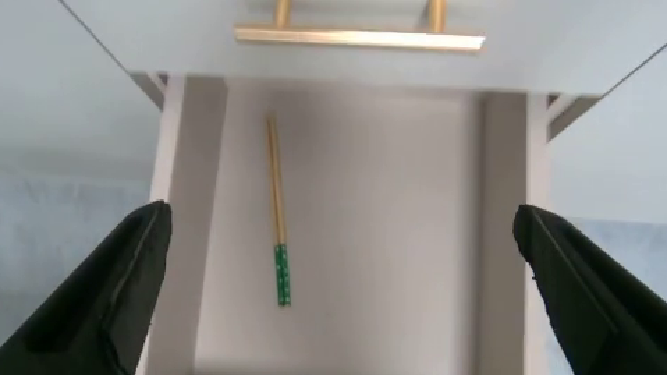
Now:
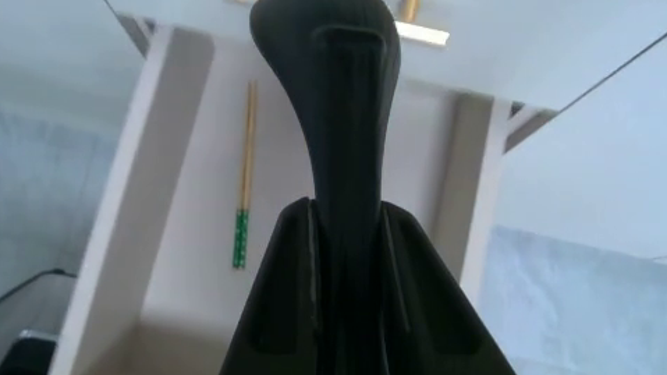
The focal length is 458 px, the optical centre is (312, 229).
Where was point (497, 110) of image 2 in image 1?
[533, 105]
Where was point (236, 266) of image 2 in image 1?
[282, 305]
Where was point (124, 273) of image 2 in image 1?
[172, 331]
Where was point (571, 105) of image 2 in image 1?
[615, 87]
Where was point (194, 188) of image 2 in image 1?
[227, 231]
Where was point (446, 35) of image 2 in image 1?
[481, 39]
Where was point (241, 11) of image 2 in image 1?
[255, 50]
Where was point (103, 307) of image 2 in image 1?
[157, 369]
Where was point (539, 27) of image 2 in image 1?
[580, 14]
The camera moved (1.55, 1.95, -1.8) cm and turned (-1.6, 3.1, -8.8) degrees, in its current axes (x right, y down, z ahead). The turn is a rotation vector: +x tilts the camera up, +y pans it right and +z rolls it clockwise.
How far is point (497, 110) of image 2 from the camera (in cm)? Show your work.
In image 1: (533, 105)
Lens distortion: small
Without the rotation = (533, 105) rotated by (1.6, -3.1, 8.8) degrees = (522, 127)
Shift in x = 522 - 497 = 25 px
Pixels from centre = 522 - 312 = 210 px
Depth = (focal length * move right - pixels from centre * move ahead) / shift = (458 * 1.55 - 210 * (-1.8)) / 25 = (709.9 - (-378)) / 25 = 1087.9 / 25 = 43.5 cm
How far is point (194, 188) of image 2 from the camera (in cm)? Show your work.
In image 1: (227, 231)
Lens distortion: small
Without the rotation = (227, 231) rotated by (1.6, -3.1, 8.8) degrees = (203, 203)
Shift in y = 203 - 188 = 15 px
Pixels from centre = 203 - 229 = -26 px
Depth = (focal length * move down - pixels from centre * move ahead) / shift = (458 * 1.95 - (-26) * (-1.8)) / 15 = (893.1 - 46.8) / 15 = 846.3 / 15 = 56.4 cm
